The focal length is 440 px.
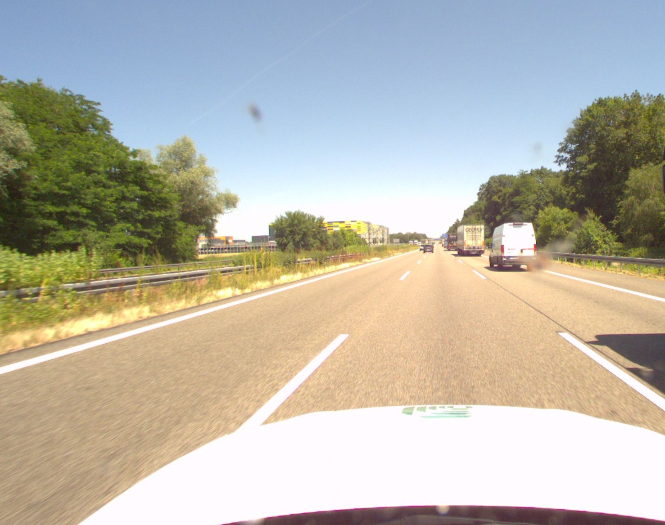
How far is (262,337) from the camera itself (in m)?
8.03

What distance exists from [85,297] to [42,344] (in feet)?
9.47

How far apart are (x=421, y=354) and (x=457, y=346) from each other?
75 cm

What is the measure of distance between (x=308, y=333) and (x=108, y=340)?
3.32 m

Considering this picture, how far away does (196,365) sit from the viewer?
6.40 metres

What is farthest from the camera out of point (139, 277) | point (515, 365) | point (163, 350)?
point (139, 277)

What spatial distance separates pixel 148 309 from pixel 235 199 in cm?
5696

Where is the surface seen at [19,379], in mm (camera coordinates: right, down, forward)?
(-3593, 1354, 6300)

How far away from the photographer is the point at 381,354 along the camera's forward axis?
20.5ft

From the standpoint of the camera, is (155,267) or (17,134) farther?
(17,134)

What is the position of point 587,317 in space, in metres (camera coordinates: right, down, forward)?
(5.22, 1.15, 8.14)

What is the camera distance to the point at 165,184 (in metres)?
53.7

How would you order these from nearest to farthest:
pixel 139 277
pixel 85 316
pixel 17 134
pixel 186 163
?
pixel 85 316 < pixel 139 277 < pixel 17 134 < pixel 186 163

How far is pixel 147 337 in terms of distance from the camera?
8.61 metres

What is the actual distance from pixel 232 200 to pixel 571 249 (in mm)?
47784

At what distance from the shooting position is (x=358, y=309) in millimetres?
10886

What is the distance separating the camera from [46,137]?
46.9 m

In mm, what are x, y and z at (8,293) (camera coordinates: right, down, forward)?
(-5779, 519, 9734)

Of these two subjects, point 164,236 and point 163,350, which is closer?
point 163,350

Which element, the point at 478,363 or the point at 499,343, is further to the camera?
the point at 499,343

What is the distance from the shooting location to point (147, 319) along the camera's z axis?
11.1 metres

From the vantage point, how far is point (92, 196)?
46.7 metres

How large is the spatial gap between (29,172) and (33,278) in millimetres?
33963
